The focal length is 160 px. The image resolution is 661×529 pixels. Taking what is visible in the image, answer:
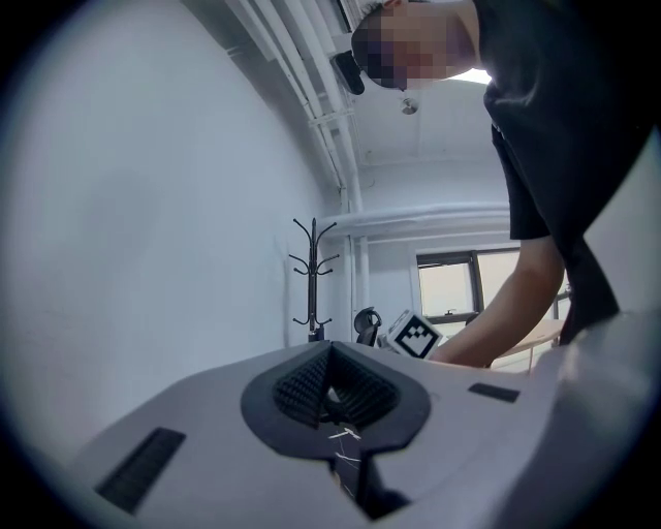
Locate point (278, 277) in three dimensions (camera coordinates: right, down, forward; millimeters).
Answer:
(-354, 84, 1013)

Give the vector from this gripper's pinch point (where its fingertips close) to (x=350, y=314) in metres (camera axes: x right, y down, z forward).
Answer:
(0.211, 0.505, 1.583)

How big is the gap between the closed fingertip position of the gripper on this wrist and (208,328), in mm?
696

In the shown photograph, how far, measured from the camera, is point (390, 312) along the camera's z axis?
5.719ft

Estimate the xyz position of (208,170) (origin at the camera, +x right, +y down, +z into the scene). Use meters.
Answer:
(-0.550, -0.421, 0.526)

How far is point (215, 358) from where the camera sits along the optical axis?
1.717 ft

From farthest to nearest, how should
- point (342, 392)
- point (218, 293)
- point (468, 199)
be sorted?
point (468, 199) > point (218, 293) > point (342, 392)

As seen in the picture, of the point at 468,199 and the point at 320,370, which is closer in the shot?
the point at 320,370

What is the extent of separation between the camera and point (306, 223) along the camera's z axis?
141.8 centimetres

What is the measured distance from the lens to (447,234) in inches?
67.58

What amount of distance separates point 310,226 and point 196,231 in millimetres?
1072

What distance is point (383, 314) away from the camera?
5.748ft

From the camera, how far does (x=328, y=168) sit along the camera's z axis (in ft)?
6.041

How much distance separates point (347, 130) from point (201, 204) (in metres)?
1.441

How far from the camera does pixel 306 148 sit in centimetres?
147.0

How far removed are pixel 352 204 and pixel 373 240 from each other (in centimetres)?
51.6

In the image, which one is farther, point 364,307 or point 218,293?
point 364,307

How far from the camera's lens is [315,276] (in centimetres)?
101.6

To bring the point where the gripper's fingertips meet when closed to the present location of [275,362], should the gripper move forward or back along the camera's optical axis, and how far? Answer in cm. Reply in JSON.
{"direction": "back", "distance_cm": 3.5}

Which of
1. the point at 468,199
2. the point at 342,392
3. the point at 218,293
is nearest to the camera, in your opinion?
the point at 342,392

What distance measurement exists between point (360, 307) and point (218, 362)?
4.623 ft

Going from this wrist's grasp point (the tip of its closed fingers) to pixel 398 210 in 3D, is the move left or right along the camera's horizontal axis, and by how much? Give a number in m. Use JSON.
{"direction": "right", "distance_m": 0.684}

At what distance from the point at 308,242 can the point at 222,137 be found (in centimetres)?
104.1

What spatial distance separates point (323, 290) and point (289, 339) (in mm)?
732

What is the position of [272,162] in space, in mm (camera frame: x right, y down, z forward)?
(-418, -727, 951)

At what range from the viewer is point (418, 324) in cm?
21.4

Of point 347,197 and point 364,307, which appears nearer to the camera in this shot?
point 364,307
